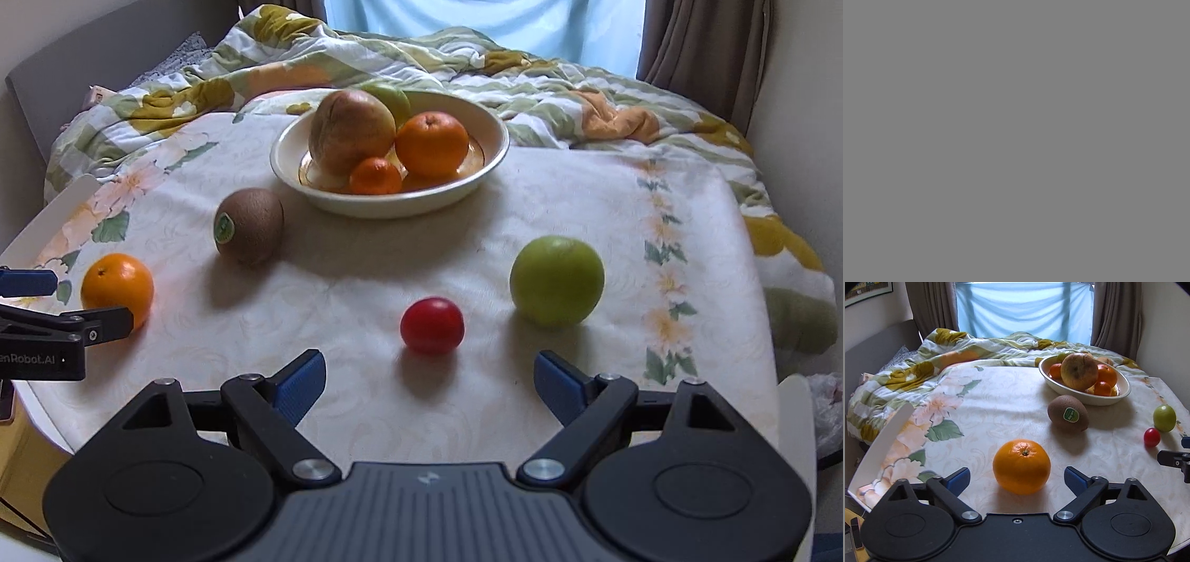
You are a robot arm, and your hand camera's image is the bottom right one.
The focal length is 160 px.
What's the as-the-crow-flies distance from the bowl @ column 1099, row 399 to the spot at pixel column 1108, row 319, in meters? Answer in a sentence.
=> A straight line from the bowl @ column 1099, row 399 to the spot at pixel column 1108, row 319 would be 1.306m long.
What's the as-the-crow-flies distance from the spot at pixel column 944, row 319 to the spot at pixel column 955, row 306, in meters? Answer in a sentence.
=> A straight line from the spot at pixel column 944, row 319 to the spot at pixel column 955, row 306 would be 0.156m long.
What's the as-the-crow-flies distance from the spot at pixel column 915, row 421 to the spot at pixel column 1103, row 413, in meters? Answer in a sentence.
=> A straight line from the spot at pixel column 915, row 421 to the spot at pixel column 1103, row 413 would be 0.333m long.
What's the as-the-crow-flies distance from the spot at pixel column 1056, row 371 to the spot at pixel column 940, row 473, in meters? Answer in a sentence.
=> A straight line from the spot at pixel column 1056, row 371 to the spot at pixel column 940, row 473 would be 0.276m long.
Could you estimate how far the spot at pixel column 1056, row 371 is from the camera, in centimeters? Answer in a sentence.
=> The spot at pixel column 1056, row 371 appears at a camera distance of 30.2cm.
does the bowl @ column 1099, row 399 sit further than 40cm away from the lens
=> Nope.
